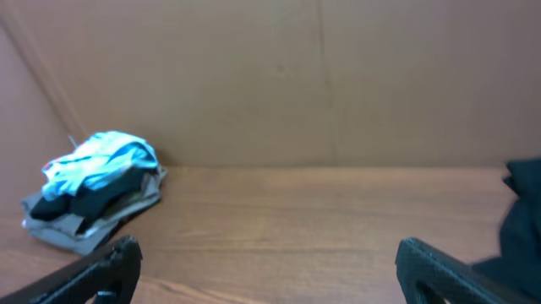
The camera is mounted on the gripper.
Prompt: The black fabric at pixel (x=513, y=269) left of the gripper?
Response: no

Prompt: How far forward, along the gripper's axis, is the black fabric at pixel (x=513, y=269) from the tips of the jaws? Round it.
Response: 19 centimeters

